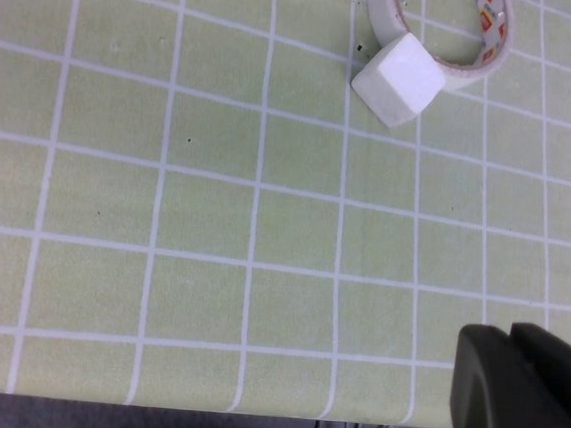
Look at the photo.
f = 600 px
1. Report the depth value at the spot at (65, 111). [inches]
10.8 in
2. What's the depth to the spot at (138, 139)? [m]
0.286 m
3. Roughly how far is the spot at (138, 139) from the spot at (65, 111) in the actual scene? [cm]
3.4 cm
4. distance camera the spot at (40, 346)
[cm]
25.0 cm
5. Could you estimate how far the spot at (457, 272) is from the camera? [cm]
34.7 cm
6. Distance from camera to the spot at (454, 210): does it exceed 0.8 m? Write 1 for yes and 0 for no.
0
